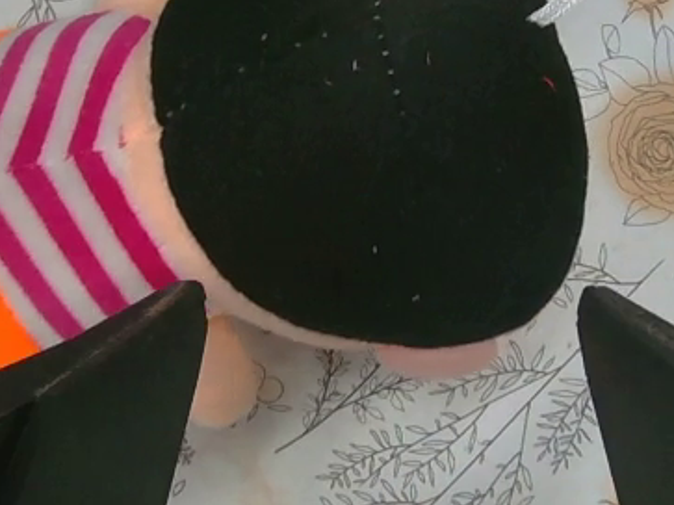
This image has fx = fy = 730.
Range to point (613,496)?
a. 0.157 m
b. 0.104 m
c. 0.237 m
c. 0.237 m
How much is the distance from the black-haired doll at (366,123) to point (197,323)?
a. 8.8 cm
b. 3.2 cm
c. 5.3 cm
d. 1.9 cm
c. 5.3 cm
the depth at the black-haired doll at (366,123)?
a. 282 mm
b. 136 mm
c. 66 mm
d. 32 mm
b. 136 mm
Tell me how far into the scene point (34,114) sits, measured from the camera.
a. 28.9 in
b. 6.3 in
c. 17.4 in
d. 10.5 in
b. 6.3 in
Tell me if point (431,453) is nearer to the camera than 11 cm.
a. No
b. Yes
a. No
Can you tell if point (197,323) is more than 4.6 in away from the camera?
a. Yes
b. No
a. Yes
